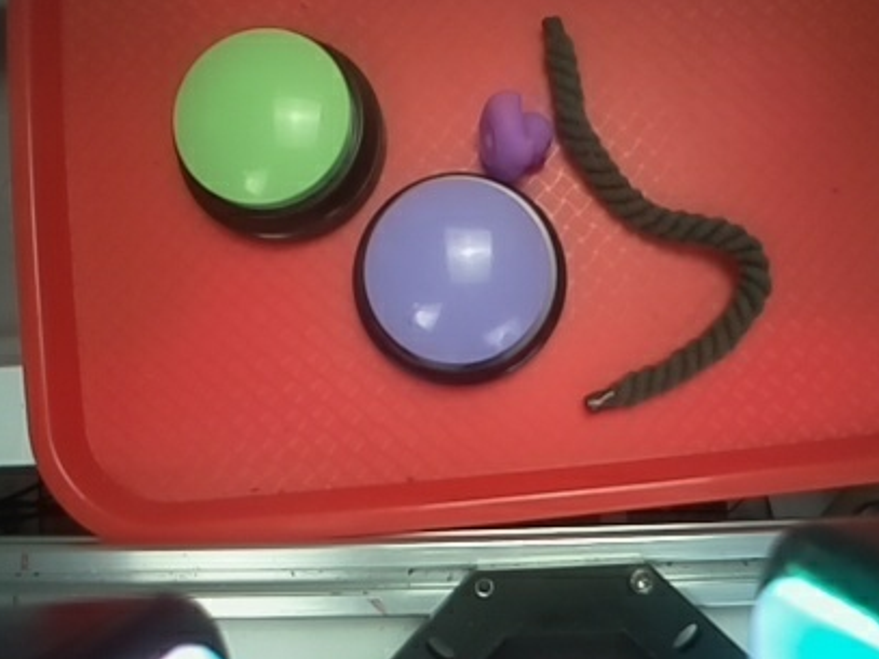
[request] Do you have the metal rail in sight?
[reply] yes
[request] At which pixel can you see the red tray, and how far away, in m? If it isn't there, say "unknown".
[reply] [281, 459], 0.298 m
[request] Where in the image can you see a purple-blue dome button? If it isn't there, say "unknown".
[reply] [458, 266]
